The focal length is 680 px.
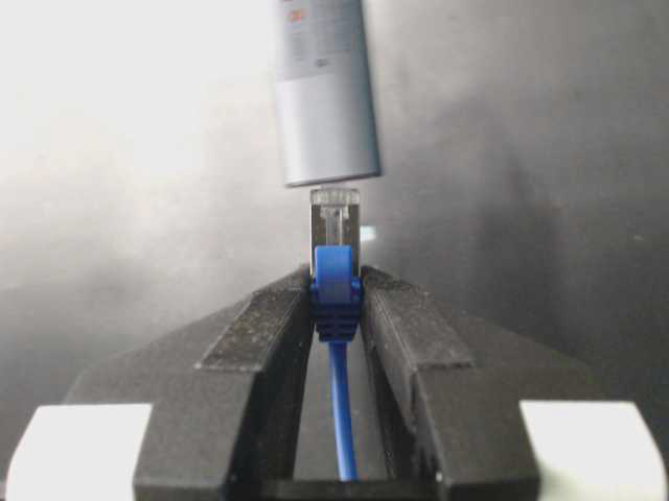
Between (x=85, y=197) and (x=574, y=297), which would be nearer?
(x=574, y=297)

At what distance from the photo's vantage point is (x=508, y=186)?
236 millimetres

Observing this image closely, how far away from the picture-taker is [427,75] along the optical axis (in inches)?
9.97

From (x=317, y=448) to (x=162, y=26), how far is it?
0.181 m

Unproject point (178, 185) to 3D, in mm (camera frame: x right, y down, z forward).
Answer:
(-58, -29, 258)

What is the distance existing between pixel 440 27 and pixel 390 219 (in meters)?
0.079

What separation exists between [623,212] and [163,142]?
0.557ft

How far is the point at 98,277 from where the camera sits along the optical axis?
25.2 centimetres

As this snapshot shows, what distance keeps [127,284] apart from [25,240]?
4.8 centimetres

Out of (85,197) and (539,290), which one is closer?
(539,290)

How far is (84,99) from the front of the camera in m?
0.277

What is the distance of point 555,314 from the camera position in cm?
22.0

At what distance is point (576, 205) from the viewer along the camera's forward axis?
0.230 metres

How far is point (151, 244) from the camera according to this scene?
0.829 feet

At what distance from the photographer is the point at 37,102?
0.919 ft

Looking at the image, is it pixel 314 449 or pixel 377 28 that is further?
pixel 377 28

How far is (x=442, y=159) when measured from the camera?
24.3cm

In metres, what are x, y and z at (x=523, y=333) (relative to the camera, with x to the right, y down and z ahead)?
(0.063, 0.024, 0.220)

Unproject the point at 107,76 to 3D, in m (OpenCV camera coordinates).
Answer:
(-0.091, -0.075, 0.278)

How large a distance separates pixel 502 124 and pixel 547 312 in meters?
0.070

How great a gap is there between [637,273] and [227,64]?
17.0 centimetres
